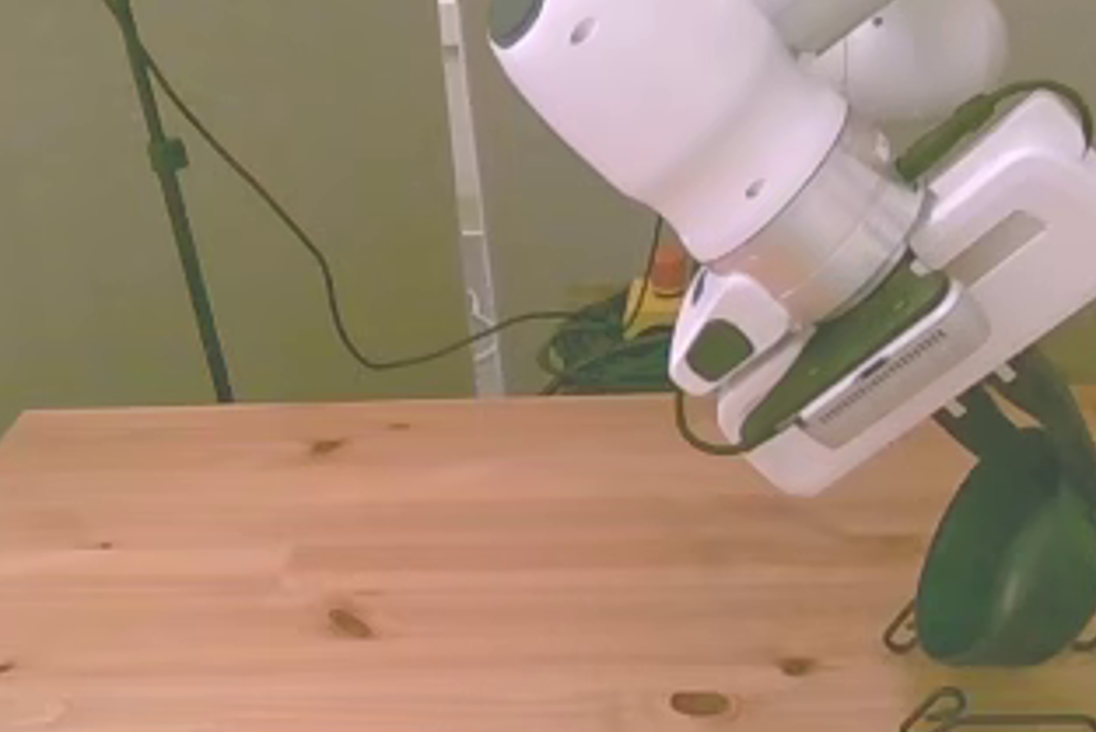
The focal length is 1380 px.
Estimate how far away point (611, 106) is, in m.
0.506
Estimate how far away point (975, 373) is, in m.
0.584
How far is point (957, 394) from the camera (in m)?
0.599
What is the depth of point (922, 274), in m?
0.561
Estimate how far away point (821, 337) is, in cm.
58.3
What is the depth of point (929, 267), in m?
0.558
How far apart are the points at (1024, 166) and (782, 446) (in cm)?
16.3
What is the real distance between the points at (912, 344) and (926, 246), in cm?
4.6
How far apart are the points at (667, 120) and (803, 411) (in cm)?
15.6
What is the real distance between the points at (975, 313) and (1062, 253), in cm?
4.2
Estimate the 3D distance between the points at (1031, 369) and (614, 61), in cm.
22.3
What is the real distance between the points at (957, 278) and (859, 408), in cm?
7.3
